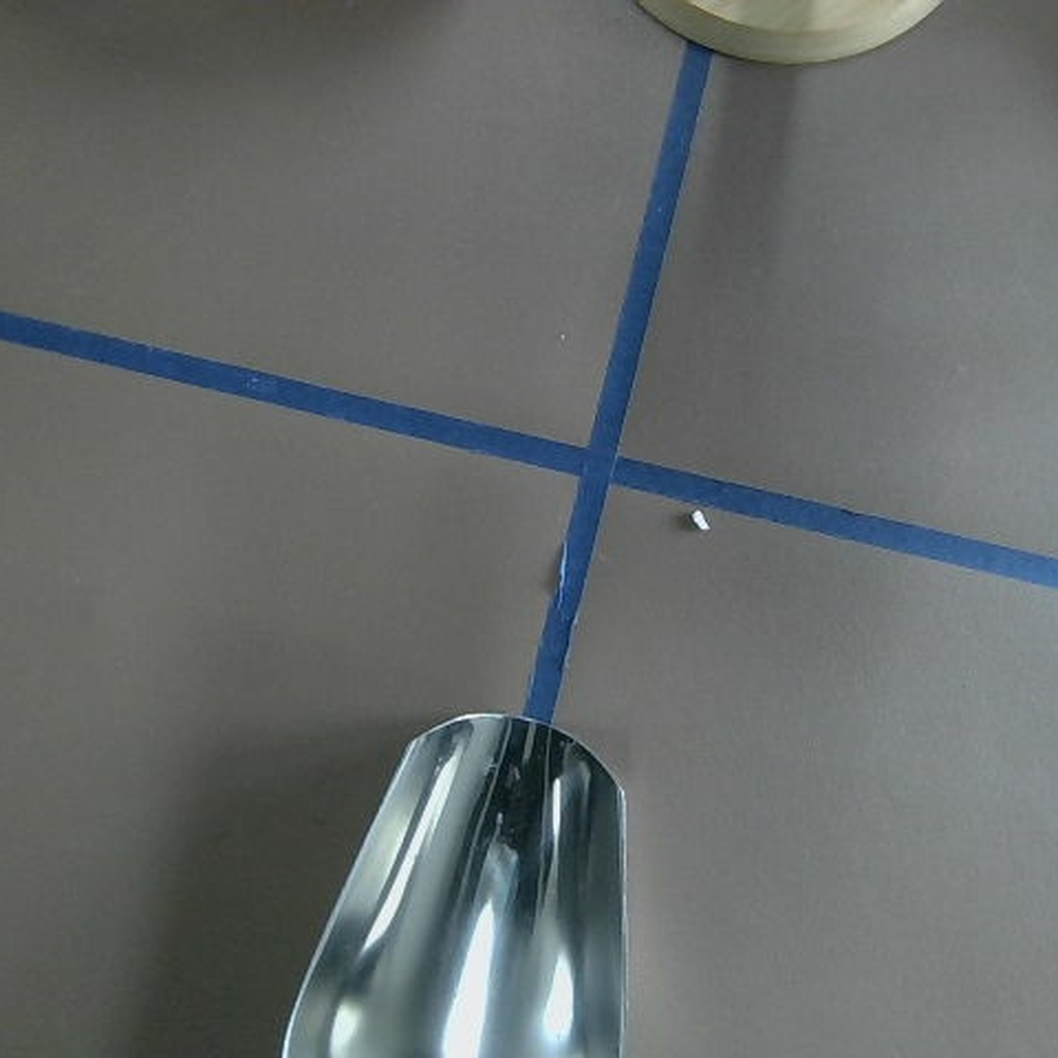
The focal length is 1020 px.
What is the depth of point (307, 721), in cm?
34.0
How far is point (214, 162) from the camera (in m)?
0.36
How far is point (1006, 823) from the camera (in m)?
0.34
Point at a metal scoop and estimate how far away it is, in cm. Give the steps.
Pixel: (474, 935)
Edge pixels: (344, 887), (622, 887)
Size in pixels = 622 - 344 = 278 px
Physical size: about 8.7 cm
Depth = focal length * physical size / size in pixels = 1020 * 8.7 / 278 = 31.9 cm
